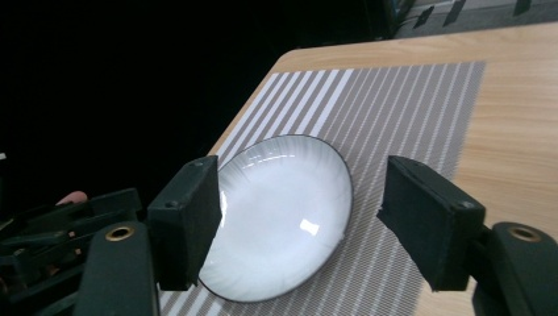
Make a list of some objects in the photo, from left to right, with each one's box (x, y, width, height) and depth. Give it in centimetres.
- gray striped placemat: [161, 62, 323, 254]; 29.8 cm
- white oval plate: [200, 136, 153, 167]; 30.4 cm

